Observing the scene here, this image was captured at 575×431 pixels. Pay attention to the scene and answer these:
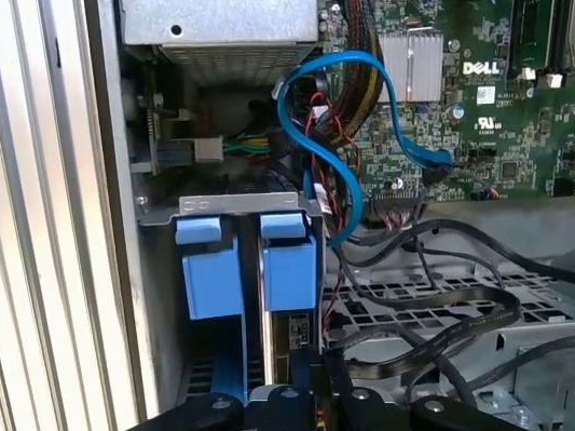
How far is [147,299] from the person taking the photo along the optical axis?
153 millimetres

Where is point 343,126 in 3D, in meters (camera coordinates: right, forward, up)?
(0.031, 0.240, 0.049)

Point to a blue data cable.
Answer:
(391, 98)

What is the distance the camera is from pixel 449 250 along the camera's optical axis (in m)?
0.34

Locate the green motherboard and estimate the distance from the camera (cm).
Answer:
[517,111], 30.9 cm

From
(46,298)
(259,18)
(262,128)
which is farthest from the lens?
(46,298)

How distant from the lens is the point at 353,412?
0.10m

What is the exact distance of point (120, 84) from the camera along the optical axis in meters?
0.14

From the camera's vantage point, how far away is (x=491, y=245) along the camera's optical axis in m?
0.33

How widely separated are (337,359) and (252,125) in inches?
7.25

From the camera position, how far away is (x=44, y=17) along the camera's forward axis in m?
0.27

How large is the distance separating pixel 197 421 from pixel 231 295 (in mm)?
75

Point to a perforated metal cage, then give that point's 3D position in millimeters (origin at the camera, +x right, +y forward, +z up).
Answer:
(420,291), at (95, 305, -54)

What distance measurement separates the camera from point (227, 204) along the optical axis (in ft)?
0.52

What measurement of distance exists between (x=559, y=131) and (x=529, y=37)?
7.7 centimetres

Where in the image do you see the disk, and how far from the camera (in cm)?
(289, 278), 16.6 cm

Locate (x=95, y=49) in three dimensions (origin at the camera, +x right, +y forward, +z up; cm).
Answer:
(-5.9, 13.2, 5.1)

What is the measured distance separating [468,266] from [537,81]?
14.1cm

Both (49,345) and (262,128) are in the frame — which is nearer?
(262,128)

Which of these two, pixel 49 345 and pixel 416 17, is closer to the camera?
pixel 416 17

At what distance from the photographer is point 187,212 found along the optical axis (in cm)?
15.7
